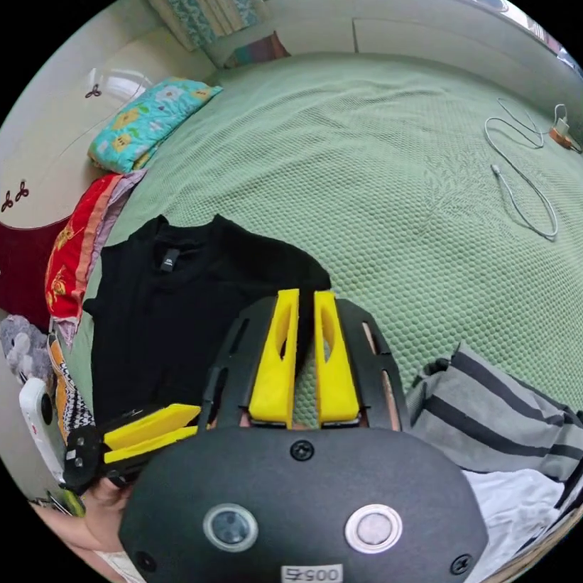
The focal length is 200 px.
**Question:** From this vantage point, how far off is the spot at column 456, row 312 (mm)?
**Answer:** The spot at column 456, row 312 sits about 127 millimeters away.

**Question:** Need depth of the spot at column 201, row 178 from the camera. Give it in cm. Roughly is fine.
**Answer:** Its depth is about 29 centimeters.

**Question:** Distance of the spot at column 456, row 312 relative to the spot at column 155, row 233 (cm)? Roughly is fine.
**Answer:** I get 39 centimeters.

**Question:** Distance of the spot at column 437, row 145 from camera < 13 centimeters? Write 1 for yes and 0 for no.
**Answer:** 0

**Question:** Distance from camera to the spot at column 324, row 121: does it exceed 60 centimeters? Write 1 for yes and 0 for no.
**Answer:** 0

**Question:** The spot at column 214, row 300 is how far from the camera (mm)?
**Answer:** Somewhere near 200 millimeters.

